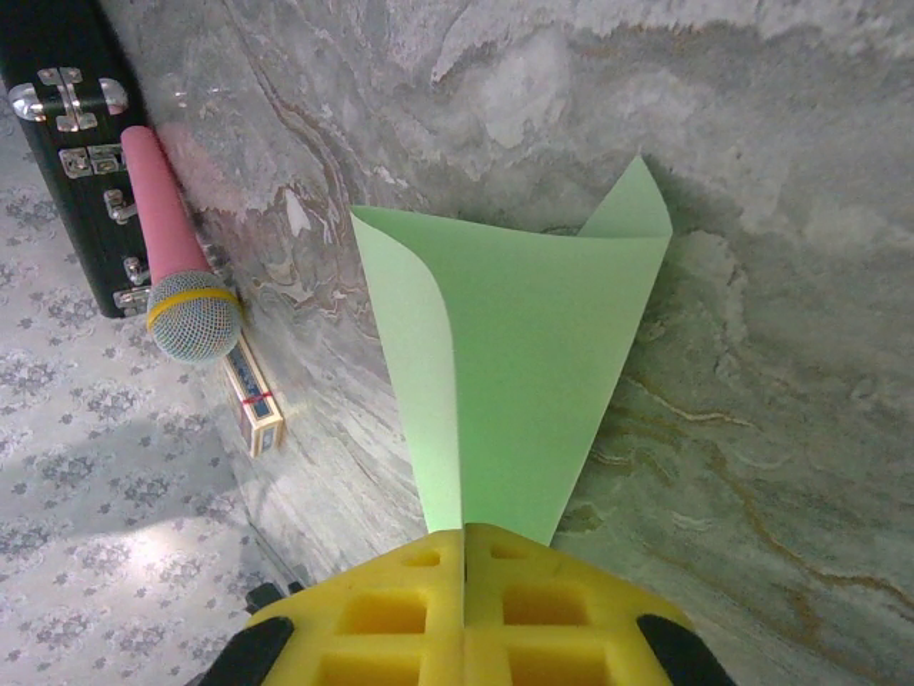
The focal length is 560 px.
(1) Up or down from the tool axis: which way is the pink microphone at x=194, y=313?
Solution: Move the gripper down.
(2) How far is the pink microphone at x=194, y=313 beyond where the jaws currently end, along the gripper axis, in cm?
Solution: 21.9 cm ahead.
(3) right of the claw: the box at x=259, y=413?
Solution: No
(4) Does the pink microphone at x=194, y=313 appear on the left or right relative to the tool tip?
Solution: Left, I think.
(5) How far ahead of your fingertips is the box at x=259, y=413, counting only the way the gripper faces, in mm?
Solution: That'd be 225 mm.
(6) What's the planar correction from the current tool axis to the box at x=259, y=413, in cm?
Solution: Go 12.4 cm to the left and 11.5 cm down.
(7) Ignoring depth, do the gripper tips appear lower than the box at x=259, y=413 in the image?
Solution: Yes.
